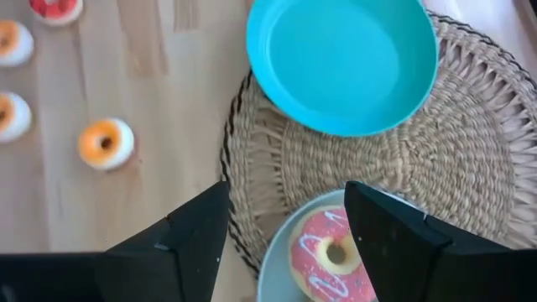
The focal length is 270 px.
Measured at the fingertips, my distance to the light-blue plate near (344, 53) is 24 centimeters.
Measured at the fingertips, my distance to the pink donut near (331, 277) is 14 centimeters.
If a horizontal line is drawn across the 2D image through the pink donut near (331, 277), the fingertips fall above it.
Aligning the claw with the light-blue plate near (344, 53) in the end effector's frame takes 7 centimeters to the right and 5 centimeters up.
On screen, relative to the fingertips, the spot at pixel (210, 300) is lower.
